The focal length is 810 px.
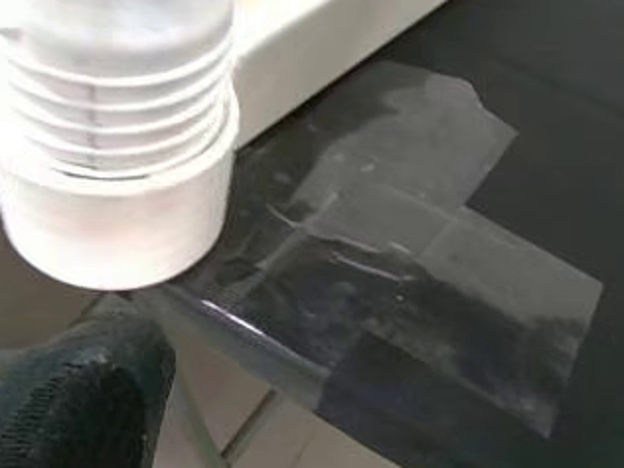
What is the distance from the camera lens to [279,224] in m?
0.253

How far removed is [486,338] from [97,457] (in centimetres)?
17.2

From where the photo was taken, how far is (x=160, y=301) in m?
0.242

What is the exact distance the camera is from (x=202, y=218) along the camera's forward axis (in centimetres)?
22.8

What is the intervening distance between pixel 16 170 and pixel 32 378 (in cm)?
12.9

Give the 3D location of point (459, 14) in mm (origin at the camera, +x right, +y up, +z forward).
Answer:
(64, 94, 346)

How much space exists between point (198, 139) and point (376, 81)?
12.3 cm

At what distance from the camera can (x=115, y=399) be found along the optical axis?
85mm

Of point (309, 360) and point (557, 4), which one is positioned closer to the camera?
point (309, 360)

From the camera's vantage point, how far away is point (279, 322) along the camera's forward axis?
9.01 inches

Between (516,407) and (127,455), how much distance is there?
15.7 cm

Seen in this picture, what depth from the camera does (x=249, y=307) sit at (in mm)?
232

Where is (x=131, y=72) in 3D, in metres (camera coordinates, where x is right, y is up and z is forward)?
(-0.038, 0.035, 0.178)

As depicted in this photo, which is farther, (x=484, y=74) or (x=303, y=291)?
(x=484, y=74)

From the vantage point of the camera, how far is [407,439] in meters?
0.218

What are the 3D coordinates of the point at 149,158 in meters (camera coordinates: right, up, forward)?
(-0.037, 0.018, 0.193)

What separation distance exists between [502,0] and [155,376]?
30.8 cm

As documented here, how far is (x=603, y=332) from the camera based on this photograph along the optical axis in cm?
24.3

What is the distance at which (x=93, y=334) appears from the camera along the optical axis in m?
0.091

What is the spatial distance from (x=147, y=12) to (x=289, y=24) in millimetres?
88

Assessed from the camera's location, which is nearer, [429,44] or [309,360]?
[309,360]
